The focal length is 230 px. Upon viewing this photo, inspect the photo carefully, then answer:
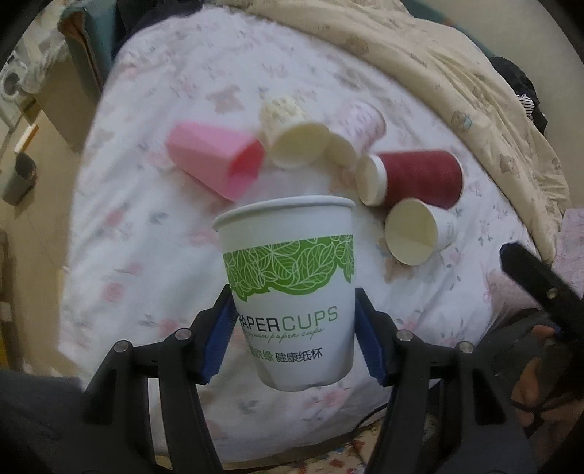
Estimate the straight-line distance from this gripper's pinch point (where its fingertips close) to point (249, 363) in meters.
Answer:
0.095

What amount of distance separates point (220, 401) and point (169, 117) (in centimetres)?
33.2

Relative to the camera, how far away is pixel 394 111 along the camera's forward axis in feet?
1.097

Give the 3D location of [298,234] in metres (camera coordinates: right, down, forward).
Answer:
(0.002, 0.000, 0.081)

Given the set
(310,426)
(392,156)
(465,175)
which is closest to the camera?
(310,426)

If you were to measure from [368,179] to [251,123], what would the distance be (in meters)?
0.165

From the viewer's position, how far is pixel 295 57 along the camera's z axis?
34.8 cm

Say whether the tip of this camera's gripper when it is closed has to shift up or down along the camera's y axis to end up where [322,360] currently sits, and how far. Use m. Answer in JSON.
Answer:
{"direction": "down", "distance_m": 0.018}

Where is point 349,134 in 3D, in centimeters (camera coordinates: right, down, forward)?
(6.2, -11.0, 22.6)

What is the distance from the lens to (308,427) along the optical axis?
0.151 metres

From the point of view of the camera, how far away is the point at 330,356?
8.4cm

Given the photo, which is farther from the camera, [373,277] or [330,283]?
[373,277]

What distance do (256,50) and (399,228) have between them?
0.418 meters

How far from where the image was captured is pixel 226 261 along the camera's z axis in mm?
96

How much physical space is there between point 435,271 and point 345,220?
0.221 metres

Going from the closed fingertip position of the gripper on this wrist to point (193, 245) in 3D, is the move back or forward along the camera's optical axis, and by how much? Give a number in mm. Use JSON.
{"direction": "forward", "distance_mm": 69}

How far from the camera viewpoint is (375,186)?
22.3 centimetres

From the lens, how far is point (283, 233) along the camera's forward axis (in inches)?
3.19

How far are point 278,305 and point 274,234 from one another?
27 millimetres

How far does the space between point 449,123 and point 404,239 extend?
34.2 centimetres

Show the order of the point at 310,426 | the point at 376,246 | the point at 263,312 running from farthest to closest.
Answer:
the point at 376,246
the point at 310,426
the point at 263,312

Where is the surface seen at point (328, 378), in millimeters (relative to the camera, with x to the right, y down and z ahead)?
(16, 65, 85)

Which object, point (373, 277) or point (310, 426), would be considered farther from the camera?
point (373, 277)

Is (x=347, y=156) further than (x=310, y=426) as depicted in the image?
Yes

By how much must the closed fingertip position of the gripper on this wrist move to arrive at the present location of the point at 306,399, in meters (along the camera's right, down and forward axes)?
(0.012, 0.114, 0.032)

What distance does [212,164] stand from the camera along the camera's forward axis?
179 millimetres

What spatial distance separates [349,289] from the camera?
0.300ft
